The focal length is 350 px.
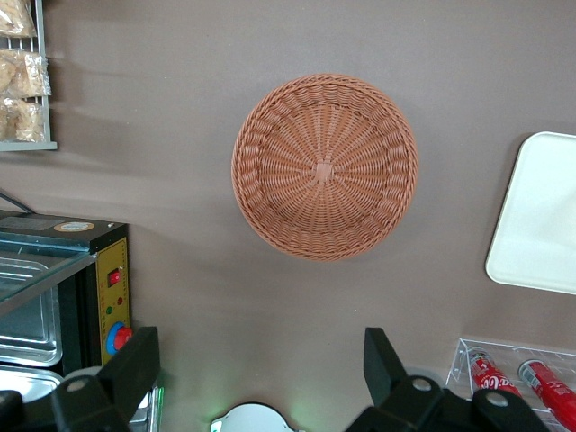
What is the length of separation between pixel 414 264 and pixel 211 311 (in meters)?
0.398

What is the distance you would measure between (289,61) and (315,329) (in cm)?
48.7

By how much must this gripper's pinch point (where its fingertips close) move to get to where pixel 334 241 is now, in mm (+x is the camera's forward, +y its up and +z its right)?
(438, 17, 88)

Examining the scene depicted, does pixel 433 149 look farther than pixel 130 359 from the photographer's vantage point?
Yes

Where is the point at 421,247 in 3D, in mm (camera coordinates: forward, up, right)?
(624, -49, 235)

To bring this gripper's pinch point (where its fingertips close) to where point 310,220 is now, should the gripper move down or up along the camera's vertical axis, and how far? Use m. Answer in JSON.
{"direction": "up", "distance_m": 0.054}

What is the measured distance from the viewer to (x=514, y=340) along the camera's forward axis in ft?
2.147

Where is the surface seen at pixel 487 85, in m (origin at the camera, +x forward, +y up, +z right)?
(0.550, 0.216, 0.313)

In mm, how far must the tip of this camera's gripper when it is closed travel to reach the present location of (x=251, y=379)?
622

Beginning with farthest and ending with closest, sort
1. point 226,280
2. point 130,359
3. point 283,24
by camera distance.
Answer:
point 226,280, point 283,24, point 130,359

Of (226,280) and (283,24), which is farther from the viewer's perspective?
(226,280)

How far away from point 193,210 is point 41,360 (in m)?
0.366

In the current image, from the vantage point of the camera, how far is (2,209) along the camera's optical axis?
0.662 m

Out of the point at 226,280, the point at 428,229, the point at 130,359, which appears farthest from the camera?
the point at 226,280

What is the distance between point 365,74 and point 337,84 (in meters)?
0.069

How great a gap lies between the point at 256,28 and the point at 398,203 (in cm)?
36.1

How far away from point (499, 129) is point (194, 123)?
0.505 m

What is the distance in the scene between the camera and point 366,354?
5.57 inches

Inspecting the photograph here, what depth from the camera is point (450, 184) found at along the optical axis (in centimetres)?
59.2

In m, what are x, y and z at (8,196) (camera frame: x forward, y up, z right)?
(0.654, 0.046, -0.532)

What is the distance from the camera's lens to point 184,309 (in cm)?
68.8

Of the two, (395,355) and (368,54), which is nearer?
(395,355)

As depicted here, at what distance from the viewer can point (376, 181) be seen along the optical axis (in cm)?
58.9

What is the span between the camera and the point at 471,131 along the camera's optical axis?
0.569 metres

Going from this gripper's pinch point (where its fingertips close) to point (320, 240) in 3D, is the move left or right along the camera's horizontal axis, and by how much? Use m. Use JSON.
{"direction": "right", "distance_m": 0.065}

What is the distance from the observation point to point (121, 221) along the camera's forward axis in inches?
25.67

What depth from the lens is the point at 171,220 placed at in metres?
0.645
